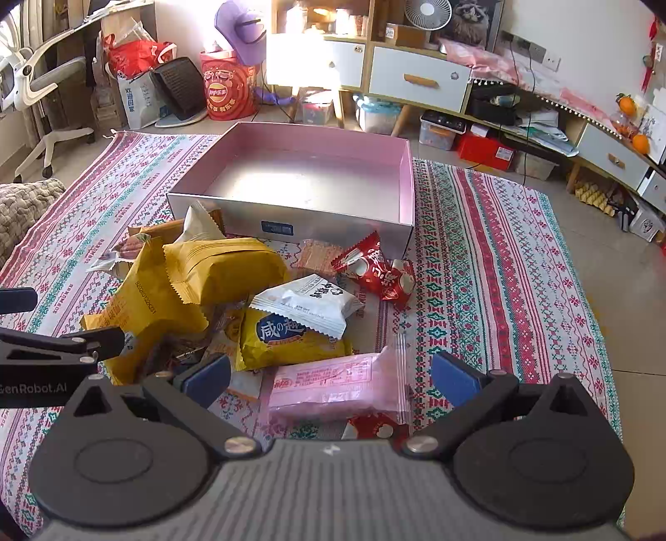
In camera coordinates, the spot at [466, 157] has a depth of forty-four inches.
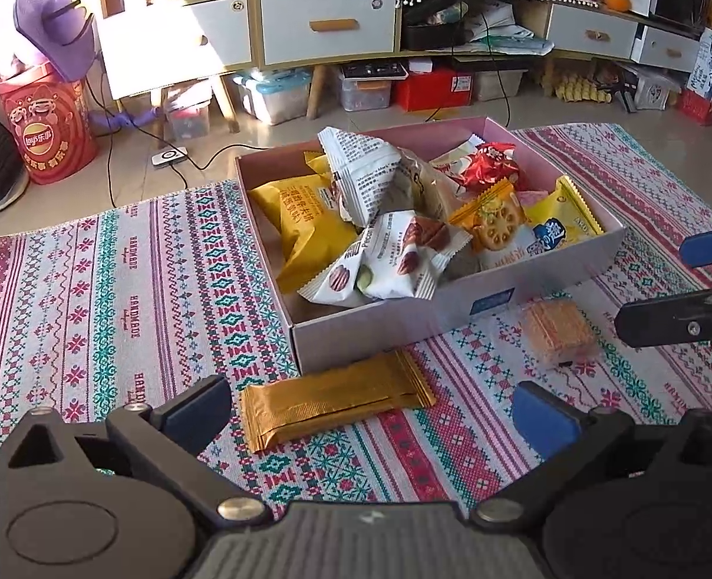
In camera coordinates, the spot at [426, 296] has a depth of eight inches.
